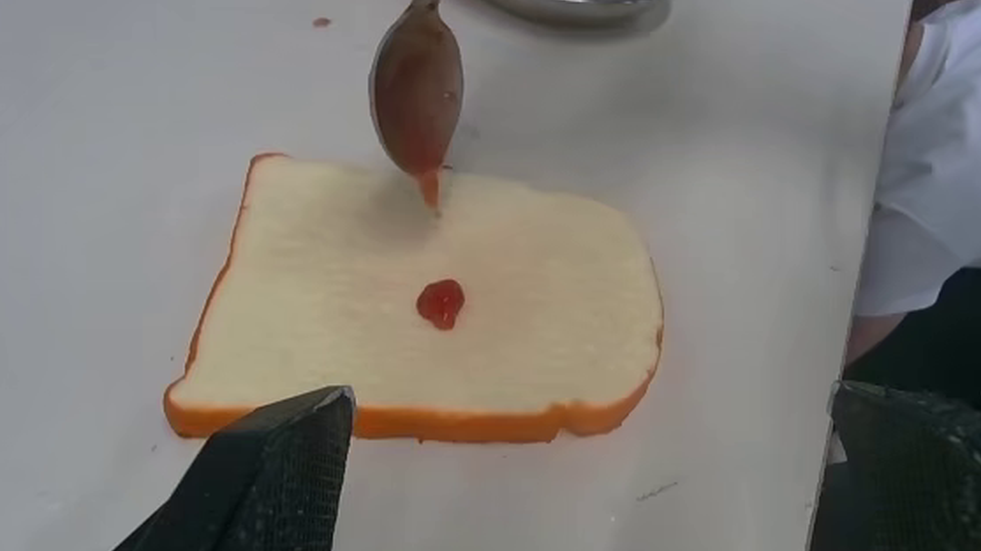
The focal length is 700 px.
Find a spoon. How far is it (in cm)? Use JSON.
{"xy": [418, 67], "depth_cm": 18.6}
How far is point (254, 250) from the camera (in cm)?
21.4
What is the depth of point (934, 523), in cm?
7.6
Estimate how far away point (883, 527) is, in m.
0.088
